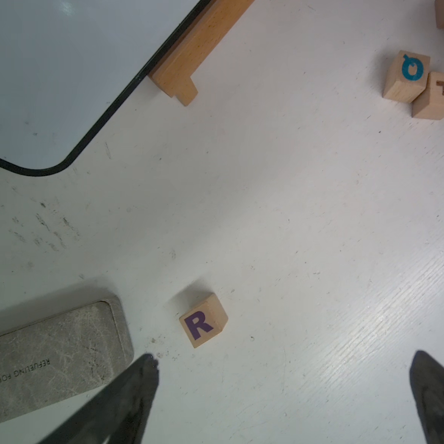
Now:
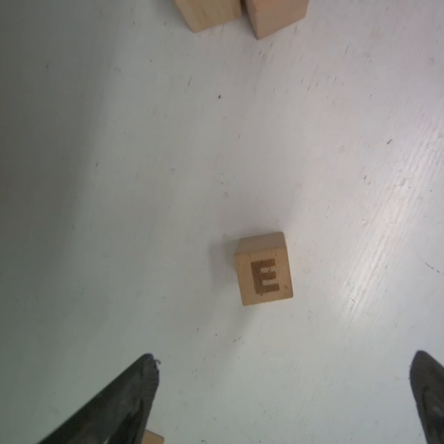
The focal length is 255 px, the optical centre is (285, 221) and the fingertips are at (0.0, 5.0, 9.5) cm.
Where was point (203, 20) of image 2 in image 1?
[393, 95]
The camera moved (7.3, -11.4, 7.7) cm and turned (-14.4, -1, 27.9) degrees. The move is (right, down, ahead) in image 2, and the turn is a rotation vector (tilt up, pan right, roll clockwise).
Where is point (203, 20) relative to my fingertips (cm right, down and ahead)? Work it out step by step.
Match in image 1: (393, 95)
Lens distortion: small
With the camera's turn undone = (393, 95) rotated by (14.4, 1, -27.9) degrees = (317, -46)
Disparity in x = 317 - 203 = 114 px
Pixels from centre = 317 - 285 = 32 px
Depth = (focal length · move right - pixels from centre · move ahead) / disparity = (255 · 7.3 - 32 · 7.7) / 114 = (1861.5 - 246.4) / 114 = 1615.1 / 114 = 14.2 cm
Right of the camera ≈ -4.6 cm
Down from the camera ≈ -10.5 cm
From the fingertips = (right, down, depth) - fingertips = (-4.6, -10.5, 14.2) - (0.0, 5.0, 9.5) = (-4.6, -15.5, 4.7) cm
Between the fingers? no
